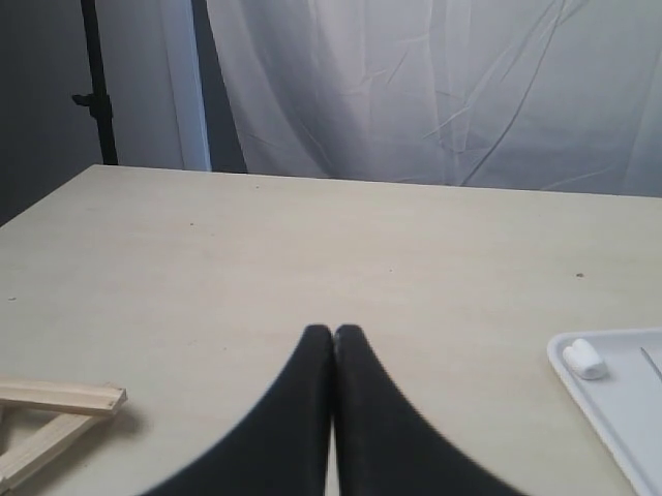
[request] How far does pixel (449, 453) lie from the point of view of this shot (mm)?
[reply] 69 mm.
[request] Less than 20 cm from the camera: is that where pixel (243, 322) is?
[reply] Nope.
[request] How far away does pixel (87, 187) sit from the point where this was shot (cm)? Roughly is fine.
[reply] 69 cm.
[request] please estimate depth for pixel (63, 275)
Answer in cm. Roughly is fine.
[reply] 50 cm.
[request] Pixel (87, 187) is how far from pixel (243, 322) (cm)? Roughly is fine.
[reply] 38 cm.
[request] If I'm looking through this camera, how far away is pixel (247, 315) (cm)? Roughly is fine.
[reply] 44 cm.
